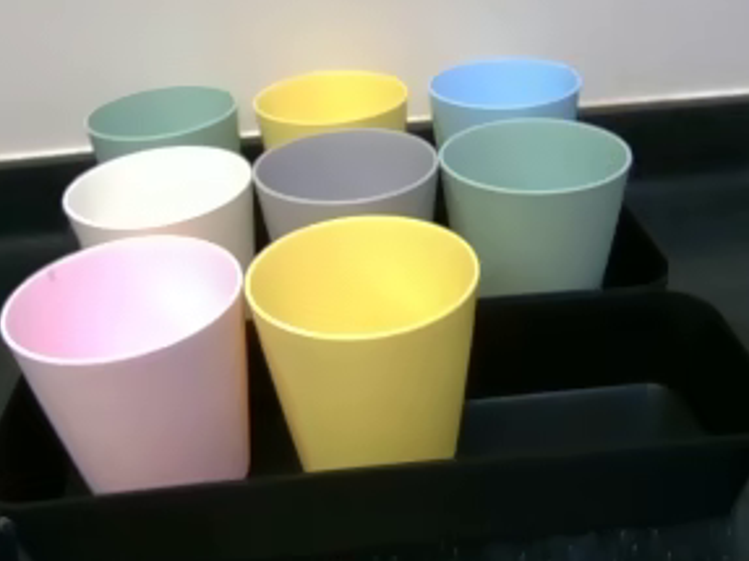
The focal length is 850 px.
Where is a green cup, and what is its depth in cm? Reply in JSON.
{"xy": [533, 170], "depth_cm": 41.8}
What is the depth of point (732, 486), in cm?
29.4
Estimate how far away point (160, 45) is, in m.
0.50
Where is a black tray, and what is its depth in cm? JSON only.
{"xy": [619, 418], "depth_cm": 35.4}
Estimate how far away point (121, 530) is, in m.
0.28
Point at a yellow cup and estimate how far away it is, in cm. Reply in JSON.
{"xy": [364, 280], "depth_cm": 32.9}
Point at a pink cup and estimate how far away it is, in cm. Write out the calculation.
Location: (121, 317)
Endpoints: (114, 242), (142, 486)
Size in pixels = √((142 - 114)² + (486 - 242)²) = 246 px
Physical size ≈ 9.3 cm
Distance from the camera = focal length × physical size / size in pixels = 850 × 9.3 / 246 = 32.1 cm
